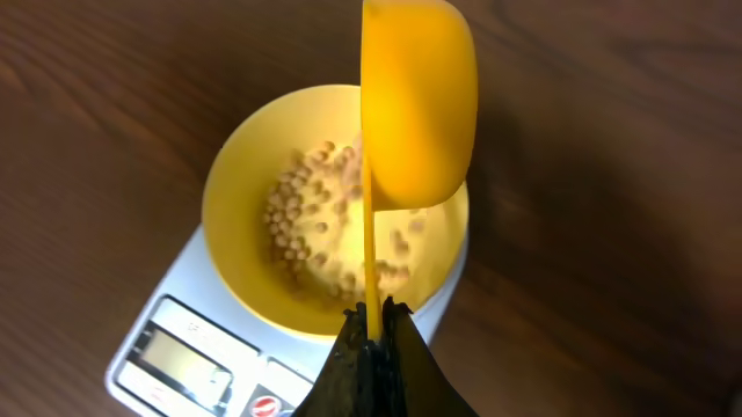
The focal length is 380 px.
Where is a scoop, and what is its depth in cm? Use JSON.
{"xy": [419, 61], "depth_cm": 9.4}
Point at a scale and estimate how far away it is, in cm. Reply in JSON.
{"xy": [204, 363], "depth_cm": 20.8}
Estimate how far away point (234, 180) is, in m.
0.185
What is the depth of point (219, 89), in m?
0.288
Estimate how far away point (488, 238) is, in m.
0.250
